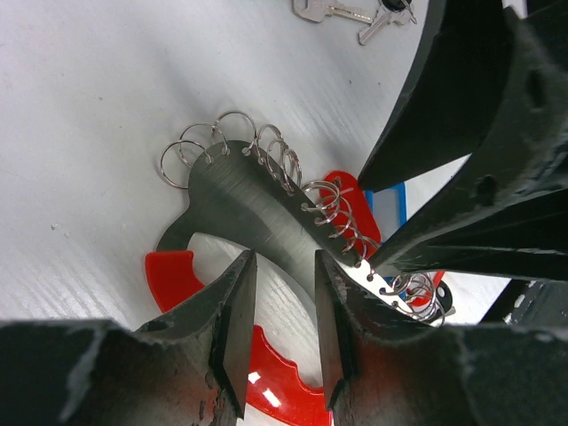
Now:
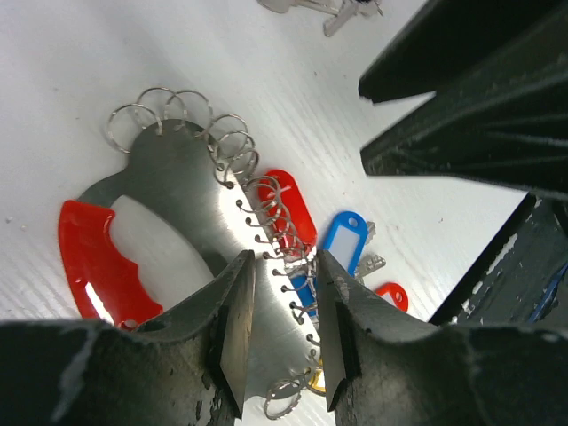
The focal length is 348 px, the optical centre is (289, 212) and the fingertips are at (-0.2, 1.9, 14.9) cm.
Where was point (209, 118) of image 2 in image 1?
[253, 132]
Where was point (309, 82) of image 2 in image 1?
[344, 90]
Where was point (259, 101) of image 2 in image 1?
[295, 109]
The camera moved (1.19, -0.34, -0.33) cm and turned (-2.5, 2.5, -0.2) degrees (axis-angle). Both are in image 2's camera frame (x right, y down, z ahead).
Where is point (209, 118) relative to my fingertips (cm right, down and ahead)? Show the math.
Match in image 1: (253, 132)
Lens distortion: too large to triangulate
Estimated depth ≈ 17.4 cm
Right of the camera = (x - centre x) * depth / focal length = (209 - 289) * 17.4 / 348 = -4.0 cm
Down from the camera = (y - centre y) * depth / focal length = (118 - 212) * 17.4 / 348 = -4.7 cm
From the fingertips = (right, down, depth) - fingertips = (-4.0, -4.7, 17.4) - (-0.2, 1.9, 14.9) = (-3.8, -6.6, 2.5) cm
Between the fingers? no
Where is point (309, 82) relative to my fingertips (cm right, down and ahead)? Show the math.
Match in image 1: (344, 90)
Lens distortion: small
Without the rotation = (344, 90) rotated by (2.5, -2.5, 0.2) degrees = (330, 74)
Shift in x = 330 - 309 = 21 px
Pixels from centre = 330 - 289 = 41 px
Depth = (focal length * move right - pixels from centre * move ahead) / shift = (348 * 1.19 - 41 * (-0.33)) / 21 = (414.12 - (-13.53)) / 21 = 427.65 / 21 = 20.4 cm
Right of the camera = (x - centre x) * depth / focal length = (309 - 289) * 20.4 / 348 = 1.2 cm
Down from the camera = (y - centre y) * depth / focal length = (82 - 212) * 20.4 / 348 = -7.6 cm
From the fingertips = (right, down, depth) - fingertips = (1.2, -7.6, 20.4) - (-0.2, 1.9, 14.9) = (1.4, -9.5, 5.5) cm
Between the fingers? no
